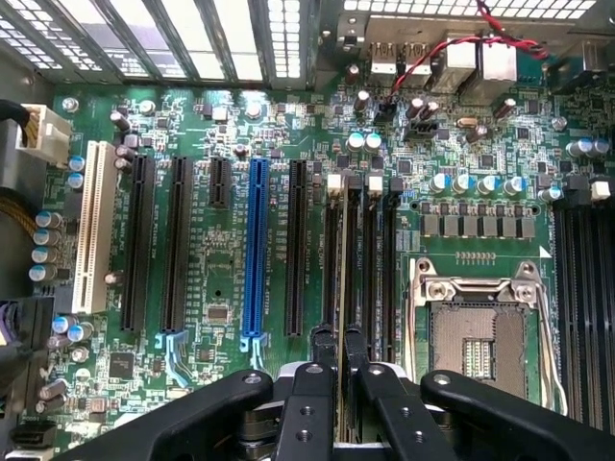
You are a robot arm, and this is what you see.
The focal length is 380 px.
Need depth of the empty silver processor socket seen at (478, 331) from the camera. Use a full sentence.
Along the camera's viewing axis, the empty silver processor socket seen at (478, 331) is 19.4 cm out.
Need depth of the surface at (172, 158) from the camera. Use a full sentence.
Along the camera's viewing axis, the surface at (172, 158) is 20.3 cm out.
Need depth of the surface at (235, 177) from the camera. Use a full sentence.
Along the camera's viewing axis, the surface at (235, 177) is 20.3 cm out.
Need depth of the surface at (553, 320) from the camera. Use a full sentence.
Along the camera's viewing axis, the surface at (553, 320) is 19.7 cm out.
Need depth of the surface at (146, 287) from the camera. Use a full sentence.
Along the camera's viewing axis, the surface at (146, 287) is 19.4 cm out.
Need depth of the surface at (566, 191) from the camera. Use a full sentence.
Along the camera's viewing axis, the surface at (566, 191) is 20.4 cm out.
